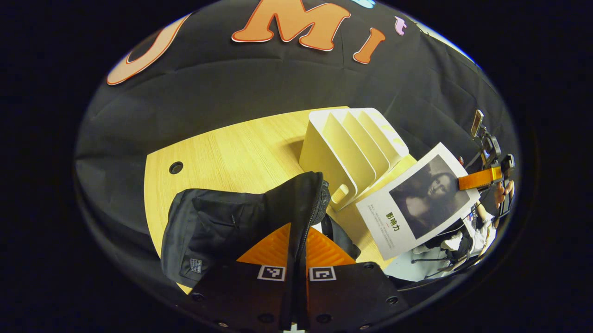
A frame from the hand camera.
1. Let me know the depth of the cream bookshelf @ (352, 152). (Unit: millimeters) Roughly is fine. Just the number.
373
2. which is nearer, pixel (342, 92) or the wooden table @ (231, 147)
wooden table @ (231, 147)
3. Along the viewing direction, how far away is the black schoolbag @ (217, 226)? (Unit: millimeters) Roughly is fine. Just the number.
274
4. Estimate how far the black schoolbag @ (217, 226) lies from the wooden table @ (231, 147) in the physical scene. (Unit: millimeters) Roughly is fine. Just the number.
323
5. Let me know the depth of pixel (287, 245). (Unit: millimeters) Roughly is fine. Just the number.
98
